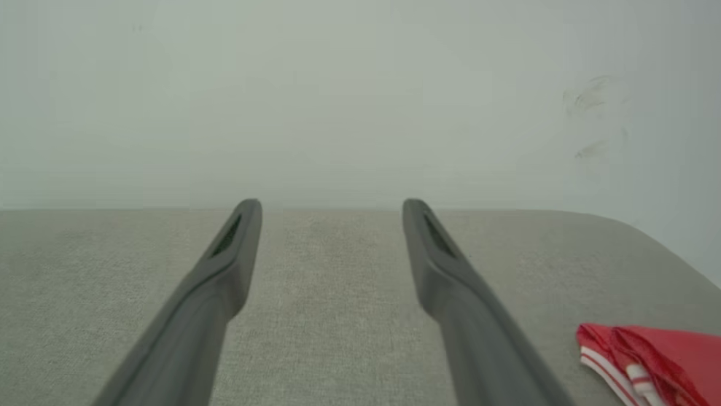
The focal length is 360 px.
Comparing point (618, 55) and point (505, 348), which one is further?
point (618, 55)

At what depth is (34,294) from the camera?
30.3 cm

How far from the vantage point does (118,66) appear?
582mm

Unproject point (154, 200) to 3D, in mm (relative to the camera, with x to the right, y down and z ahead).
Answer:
(-421, -6, 692)

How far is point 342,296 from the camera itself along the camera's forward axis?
1.019 ft

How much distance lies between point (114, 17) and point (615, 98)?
0.83 m

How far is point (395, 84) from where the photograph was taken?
585 mm

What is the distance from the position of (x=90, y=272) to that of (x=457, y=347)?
1.291 feet

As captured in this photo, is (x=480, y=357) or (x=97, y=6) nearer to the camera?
(x=480, y=357)

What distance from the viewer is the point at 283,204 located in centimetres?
68.4

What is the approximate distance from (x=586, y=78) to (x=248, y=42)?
0.54m

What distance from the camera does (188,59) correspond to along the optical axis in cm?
57.5

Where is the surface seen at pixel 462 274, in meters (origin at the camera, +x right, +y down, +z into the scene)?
(0.022, 0.016, 0.083)

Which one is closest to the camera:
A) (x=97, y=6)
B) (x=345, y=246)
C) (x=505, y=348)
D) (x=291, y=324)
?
(x=505, y=348)

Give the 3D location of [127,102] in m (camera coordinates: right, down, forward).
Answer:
(-0.427, -0.185, 0.609)

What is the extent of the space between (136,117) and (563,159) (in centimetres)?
76.2

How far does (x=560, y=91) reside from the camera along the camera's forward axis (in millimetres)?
583

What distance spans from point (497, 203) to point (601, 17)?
321mm

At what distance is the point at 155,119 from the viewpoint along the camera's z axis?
621 mm

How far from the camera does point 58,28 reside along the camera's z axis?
21.85 inches

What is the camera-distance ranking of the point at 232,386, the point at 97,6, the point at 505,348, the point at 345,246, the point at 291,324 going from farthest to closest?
1. the point at 97,6
2. the point at 345,246
3. the point at 291,324
4. the point at 232,386
5. the point at 505,348

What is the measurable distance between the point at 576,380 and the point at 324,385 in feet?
0.55

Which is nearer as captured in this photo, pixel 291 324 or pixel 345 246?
pixel 291 324
